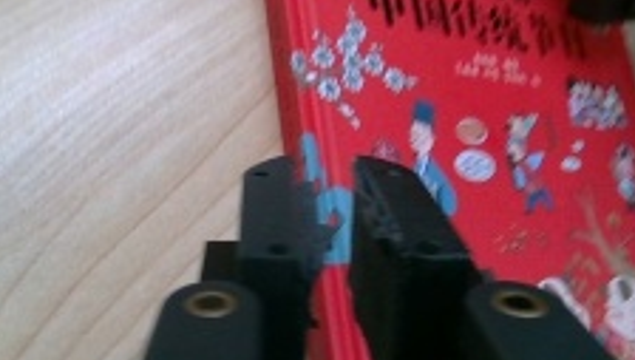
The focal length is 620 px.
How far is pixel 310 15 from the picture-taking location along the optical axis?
0.187 m

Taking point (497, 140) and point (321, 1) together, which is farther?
point (497, 140)

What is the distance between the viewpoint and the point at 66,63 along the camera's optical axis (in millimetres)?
152

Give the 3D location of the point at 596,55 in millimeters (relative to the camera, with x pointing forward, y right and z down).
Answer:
(266, 114, -51)

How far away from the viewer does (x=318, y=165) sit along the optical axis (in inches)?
6.81

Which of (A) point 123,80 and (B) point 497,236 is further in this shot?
(B) point 497,236

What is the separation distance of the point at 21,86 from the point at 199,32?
0.054 meters

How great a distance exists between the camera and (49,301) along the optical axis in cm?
13.4

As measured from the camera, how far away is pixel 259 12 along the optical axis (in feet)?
0.627

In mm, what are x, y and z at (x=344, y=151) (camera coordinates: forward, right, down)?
(179, 7, -8)

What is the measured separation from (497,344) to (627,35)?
0.281 meters

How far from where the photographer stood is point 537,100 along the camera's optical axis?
23.5cm

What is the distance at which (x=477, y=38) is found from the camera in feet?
0.743

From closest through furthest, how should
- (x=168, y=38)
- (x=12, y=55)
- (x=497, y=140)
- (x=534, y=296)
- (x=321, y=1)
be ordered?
(x=534, y=296), (x=12, y=55), (x=168, y=38), (x=321, y=1), (x=497, y=140)

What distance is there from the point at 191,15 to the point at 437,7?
90mm

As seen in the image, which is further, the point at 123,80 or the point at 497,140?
the point at 497,140

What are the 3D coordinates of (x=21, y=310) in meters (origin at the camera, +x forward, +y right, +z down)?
(0.130, -0.066, 0.029)

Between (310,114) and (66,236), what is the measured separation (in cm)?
7.4

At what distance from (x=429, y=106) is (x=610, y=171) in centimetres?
9.1

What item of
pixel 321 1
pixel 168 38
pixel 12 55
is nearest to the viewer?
pixel 12 55

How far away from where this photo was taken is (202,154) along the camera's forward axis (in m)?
0.166

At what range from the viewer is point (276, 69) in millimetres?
186

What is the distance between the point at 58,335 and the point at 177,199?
45 millimetres
